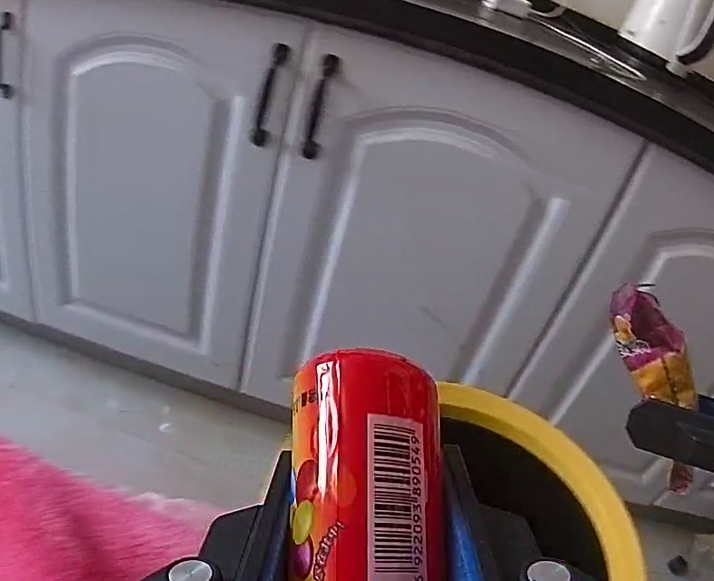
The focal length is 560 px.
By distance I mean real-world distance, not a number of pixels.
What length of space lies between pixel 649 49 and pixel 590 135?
429 mm

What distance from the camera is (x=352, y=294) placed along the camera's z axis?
2.492 feet

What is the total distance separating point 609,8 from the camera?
3.103ft

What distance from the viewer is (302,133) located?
64.0 cm

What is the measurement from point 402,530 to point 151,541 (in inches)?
7.28

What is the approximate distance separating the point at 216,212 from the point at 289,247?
108mm

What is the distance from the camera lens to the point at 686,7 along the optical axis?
0.751 m

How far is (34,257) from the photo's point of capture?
2.697 ft

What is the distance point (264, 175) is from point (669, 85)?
2.078 ft

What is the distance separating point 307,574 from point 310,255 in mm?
659

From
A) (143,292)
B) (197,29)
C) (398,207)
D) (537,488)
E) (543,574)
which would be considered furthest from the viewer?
(143,292)

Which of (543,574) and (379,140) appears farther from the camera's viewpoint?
(379,140)

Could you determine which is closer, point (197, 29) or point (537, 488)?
point (537, 488)

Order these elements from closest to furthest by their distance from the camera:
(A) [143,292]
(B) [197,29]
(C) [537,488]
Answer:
(C) [537,488]
(B) [197,29]
(A) [143,292]

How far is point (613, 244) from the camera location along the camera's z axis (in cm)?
64.5

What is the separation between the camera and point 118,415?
3.021 feet

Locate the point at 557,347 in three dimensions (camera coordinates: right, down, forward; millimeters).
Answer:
(281, 77, 748)

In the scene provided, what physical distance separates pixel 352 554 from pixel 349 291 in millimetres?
676

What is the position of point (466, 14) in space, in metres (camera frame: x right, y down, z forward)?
(0.123, -0.317, 0.576)

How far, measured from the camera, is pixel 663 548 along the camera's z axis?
91.7 centimetres

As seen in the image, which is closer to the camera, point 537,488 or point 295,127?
point 537,488

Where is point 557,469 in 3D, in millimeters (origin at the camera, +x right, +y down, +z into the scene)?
(161, 141, 411)

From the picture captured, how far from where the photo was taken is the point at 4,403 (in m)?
0.863
